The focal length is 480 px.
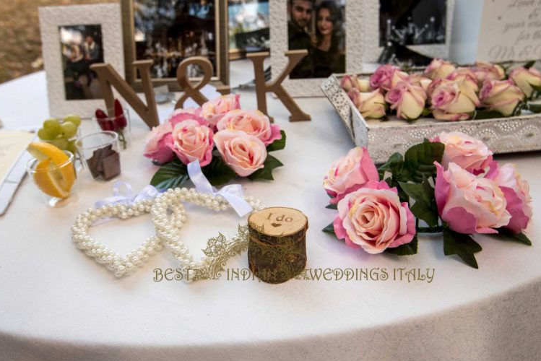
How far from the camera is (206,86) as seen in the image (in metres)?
1.31

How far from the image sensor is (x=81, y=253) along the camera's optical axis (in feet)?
2.56

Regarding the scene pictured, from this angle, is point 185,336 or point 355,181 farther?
point 355,181

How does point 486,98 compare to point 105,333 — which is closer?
point 105,333

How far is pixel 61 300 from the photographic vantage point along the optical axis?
671 mm

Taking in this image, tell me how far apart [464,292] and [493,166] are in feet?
0.69

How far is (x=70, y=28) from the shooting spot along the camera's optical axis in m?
1.33

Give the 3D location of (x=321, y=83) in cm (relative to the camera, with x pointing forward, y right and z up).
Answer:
(139, 15, 28)

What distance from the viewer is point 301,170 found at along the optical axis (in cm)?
101

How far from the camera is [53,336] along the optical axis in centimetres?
61

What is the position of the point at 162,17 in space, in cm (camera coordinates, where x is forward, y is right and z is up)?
(139, -31, 46)

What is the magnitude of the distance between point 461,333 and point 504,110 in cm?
61

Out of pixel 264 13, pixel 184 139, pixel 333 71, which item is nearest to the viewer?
pixel 184 139

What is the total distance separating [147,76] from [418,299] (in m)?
0.88

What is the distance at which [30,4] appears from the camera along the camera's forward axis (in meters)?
4.54

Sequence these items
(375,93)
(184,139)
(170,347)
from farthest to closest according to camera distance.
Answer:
1. (375,93)
2. (184,139)
3. (170,347)

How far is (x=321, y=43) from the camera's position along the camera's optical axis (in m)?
1.35

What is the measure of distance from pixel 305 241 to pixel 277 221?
2.0 inches

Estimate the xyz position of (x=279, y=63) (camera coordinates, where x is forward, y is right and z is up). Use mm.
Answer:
(1370, 27, 327)

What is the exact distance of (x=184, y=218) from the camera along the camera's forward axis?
0.85 meters

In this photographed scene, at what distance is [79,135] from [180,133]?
1.27ft

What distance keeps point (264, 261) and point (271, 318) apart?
0.28ft

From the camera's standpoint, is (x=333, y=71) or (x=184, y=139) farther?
(x=333, y=71)
